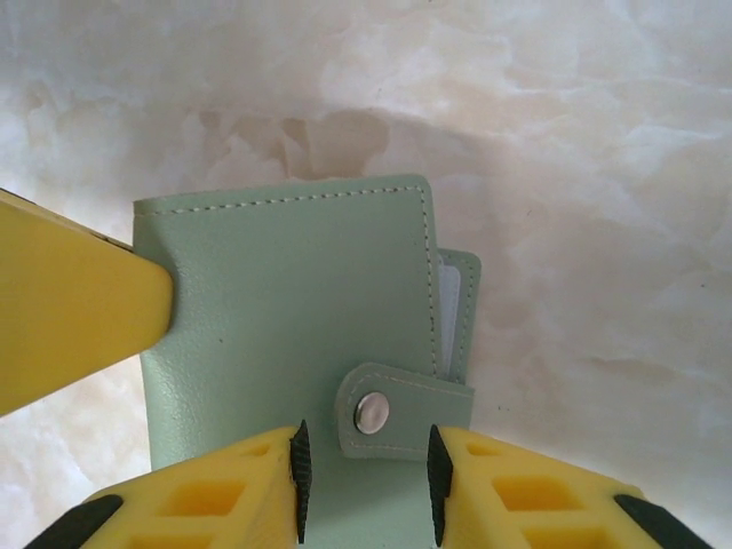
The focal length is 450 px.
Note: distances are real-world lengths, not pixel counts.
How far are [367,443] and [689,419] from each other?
0.087 metres

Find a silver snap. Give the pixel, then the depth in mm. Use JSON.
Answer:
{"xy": [372, 412], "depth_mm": 102}

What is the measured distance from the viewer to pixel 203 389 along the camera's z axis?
9.4 centimetres

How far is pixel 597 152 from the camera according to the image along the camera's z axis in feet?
0.421

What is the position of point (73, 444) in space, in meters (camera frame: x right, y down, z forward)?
(-0.120, 0.068, 0.183)

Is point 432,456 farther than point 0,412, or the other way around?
point 432,456

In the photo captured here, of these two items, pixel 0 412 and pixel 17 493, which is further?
pixel 17 493

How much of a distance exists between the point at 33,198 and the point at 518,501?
223 millimetres

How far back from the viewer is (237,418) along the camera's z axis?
0.316 ft

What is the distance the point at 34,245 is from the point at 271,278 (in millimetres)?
42

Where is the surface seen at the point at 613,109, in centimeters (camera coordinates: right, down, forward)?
(7.1, -4.9, 12.7)

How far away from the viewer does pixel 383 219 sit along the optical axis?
10.5cm

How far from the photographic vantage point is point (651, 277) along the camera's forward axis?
123 millimetres

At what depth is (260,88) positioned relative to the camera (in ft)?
0.536

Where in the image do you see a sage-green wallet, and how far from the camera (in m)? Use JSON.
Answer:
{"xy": [286, 299], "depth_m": 0.097}

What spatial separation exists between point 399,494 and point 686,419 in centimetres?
7.9

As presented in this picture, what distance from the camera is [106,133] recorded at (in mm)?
185

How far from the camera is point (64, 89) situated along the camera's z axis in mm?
193

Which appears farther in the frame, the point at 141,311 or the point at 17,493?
the point at 17,493
